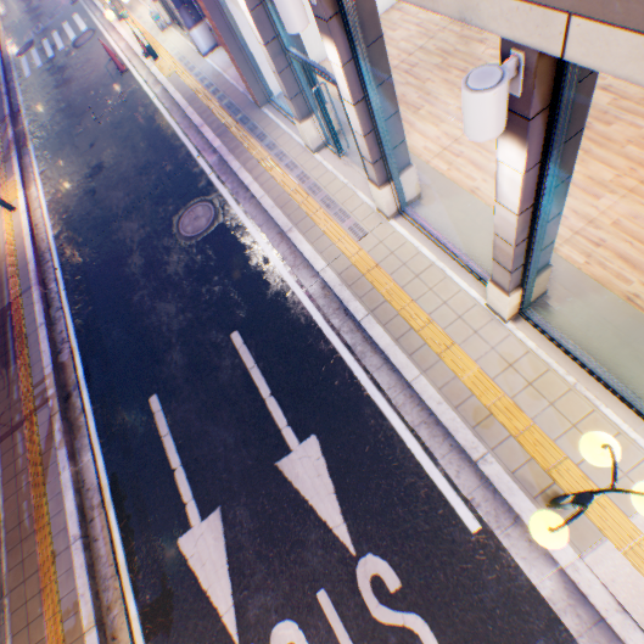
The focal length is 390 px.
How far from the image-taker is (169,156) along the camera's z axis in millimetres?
11404

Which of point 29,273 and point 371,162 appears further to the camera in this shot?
point 29,273

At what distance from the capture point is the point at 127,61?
50.6 ft

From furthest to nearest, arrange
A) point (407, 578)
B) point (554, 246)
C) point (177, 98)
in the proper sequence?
point (177, 98) → point (554, 246) → point (407, 578)

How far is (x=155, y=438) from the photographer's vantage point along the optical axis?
24.8ft

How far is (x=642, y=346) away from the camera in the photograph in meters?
5.25

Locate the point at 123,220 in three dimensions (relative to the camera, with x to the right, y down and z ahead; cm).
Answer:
(-567, -291, 1088)

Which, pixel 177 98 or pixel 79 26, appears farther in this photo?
pixel 79 26

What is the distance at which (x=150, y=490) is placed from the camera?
282 inches

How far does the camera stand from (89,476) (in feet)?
25.4

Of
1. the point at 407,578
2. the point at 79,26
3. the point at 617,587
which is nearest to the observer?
the point at 617,587

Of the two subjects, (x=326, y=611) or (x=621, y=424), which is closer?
(x=621, y=424)

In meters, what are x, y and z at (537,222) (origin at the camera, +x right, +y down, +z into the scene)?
(2.20, -1.03, 3.97)

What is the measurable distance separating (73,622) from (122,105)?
15.3m

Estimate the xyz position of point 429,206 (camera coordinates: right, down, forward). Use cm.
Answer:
(201, -219, 726)

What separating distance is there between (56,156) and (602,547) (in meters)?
18.4

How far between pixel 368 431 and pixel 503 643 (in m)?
2.85

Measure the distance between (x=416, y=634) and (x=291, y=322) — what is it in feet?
16.2

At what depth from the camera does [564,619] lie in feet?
15.3

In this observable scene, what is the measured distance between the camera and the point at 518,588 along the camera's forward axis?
4920mm

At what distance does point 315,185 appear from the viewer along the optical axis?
8496 millimetres

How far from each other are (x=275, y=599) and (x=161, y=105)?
14295 mm

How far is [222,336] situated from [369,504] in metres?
4.21
